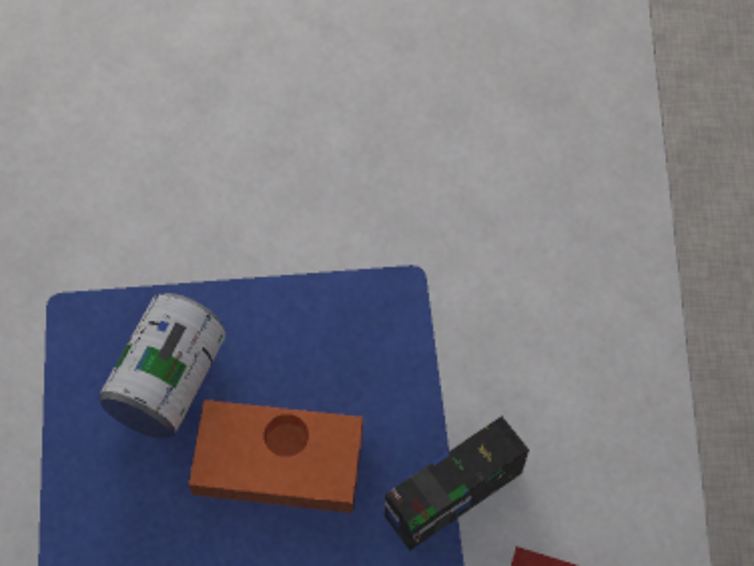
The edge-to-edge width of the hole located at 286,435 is 4 cm.
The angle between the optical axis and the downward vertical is 28 degrees.
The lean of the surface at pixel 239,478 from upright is 89 degrees.
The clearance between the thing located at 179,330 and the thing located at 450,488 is 19 cm.
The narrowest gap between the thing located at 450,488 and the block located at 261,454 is 3 cm.
